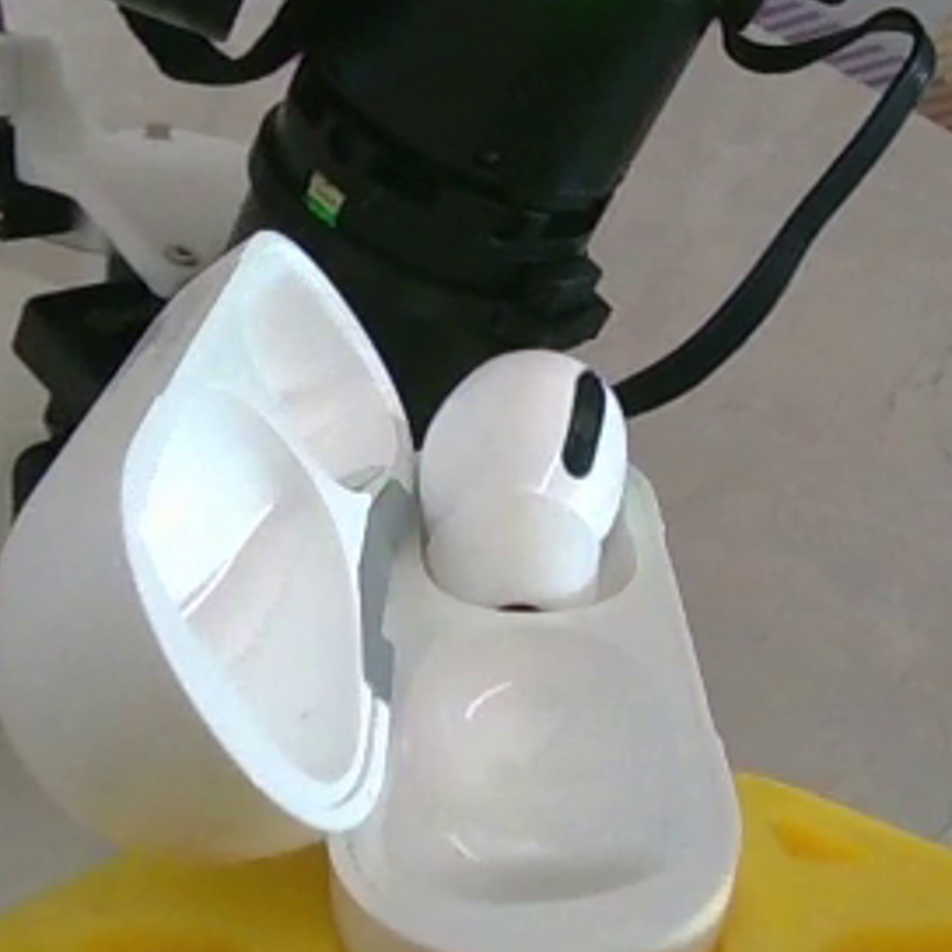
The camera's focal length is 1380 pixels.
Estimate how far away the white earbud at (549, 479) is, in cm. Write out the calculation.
Physical size ~ 1.5 cm
Edge pixels: (418, 479), (624, 479)
Size in pixels = 624 - 418 = 206 px
Distance = focal length * physical size / size in pixels = 1380 * 1.5 / 206 = 10.0 cm
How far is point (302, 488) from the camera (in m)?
0.083
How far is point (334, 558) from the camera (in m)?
0.080
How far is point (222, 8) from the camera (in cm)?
19.1
